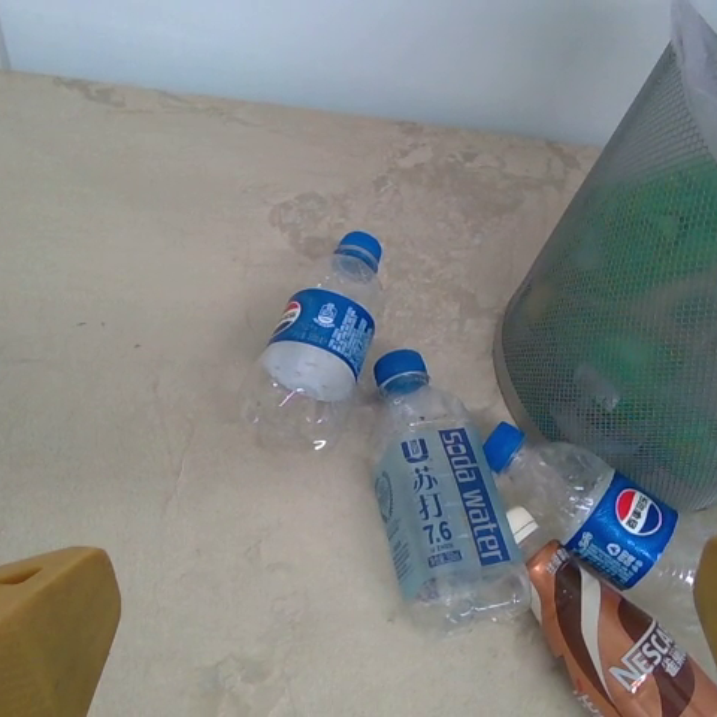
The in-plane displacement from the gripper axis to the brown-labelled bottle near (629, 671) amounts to 11.0 cm to the right and 18.5 cm down.
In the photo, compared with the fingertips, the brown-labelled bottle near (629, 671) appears lower.
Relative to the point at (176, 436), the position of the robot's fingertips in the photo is lower.
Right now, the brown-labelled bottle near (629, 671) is 24.4 cm from the gripper tips.
